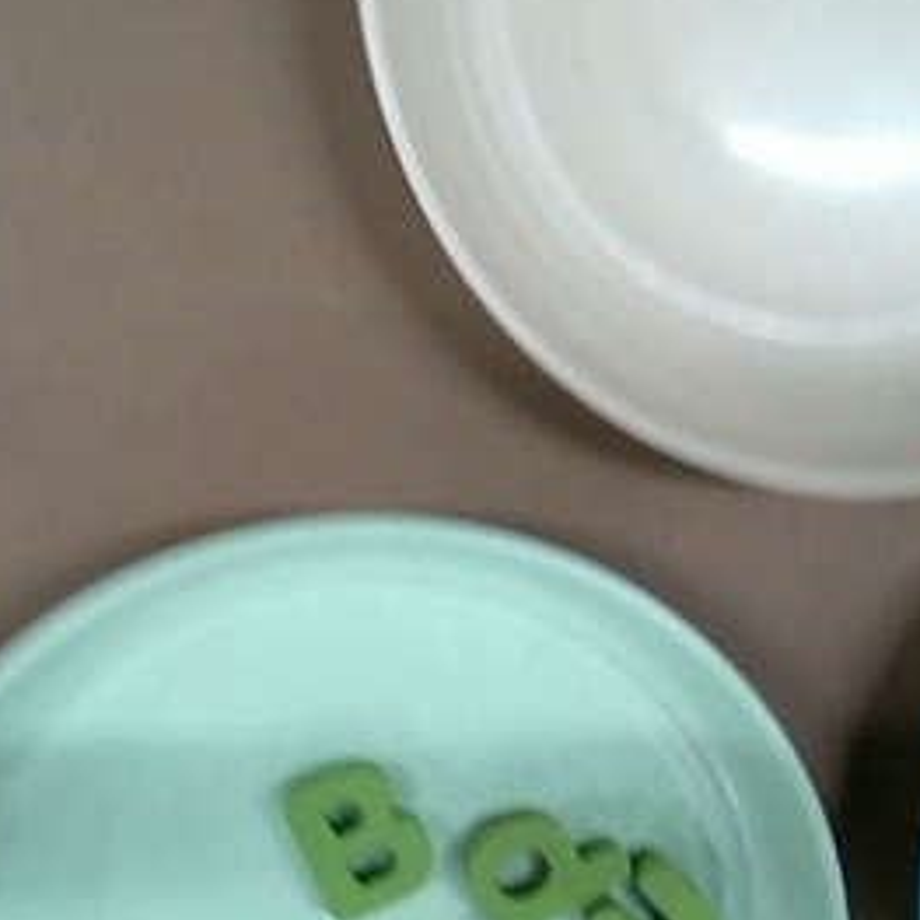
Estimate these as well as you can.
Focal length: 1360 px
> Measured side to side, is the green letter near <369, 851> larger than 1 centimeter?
Yes
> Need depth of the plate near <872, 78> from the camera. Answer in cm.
Around 26.4 centimeters
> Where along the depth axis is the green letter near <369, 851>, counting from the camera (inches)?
Around 11.0 inches
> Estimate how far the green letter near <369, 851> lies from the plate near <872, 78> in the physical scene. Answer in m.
Around 0.184 meters
